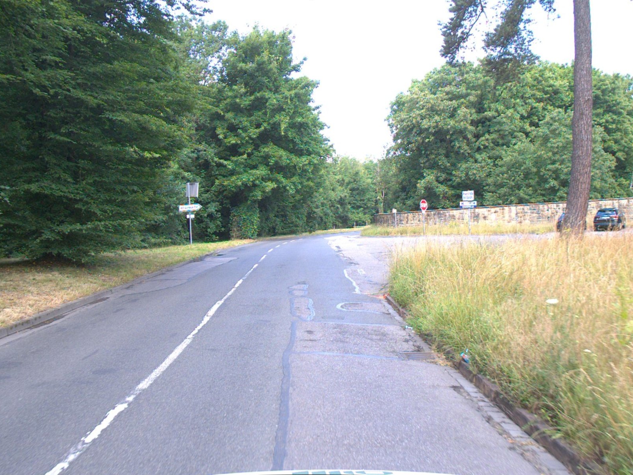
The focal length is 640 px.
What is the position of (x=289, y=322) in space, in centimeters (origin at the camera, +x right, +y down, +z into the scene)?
(-42, 126, 998)

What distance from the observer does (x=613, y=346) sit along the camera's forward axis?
4787 millimetres

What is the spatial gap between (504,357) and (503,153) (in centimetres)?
6612

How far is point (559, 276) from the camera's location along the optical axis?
7.31 meters

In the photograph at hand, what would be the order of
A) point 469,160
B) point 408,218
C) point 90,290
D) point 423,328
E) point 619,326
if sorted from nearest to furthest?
point 619,326 < point 423,328 < point 90,290 < point 408,218 < point 469,160

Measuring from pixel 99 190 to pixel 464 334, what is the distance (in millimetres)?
16784

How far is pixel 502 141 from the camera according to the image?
261ft

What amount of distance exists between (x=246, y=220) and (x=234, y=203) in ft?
43.4

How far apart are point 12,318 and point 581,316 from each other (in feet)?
31.7

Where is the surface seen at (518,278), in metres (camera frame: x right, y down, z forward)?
(2.34, 0.45, 7.45)

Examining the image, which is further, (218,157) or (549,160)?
(549,160)

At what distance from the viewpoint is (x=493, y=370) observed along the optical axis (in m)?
6.31

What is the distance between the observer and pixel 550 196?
184 ft

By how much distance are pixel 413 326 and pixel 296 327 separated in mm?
1844

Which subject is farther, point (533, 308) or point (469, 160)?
point (469, 160)

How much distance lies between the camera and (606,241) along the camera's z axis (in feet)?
36.3

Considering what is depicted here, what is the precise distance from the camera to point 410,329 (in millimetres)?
9652

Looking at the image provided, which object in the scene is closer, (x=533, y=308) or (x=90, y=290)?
(x=533, y=308)

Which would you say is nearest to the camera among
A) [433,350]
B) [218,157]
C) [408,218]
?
[433,350]

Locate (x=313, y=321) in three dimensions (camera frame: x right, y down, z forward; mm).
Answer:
(-55, 1247, 9922)

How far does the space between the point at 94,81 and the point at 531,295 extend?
47.4ft

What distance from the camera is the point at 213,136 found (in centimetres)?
5884

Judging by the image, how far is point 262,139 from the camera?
60.1 metres
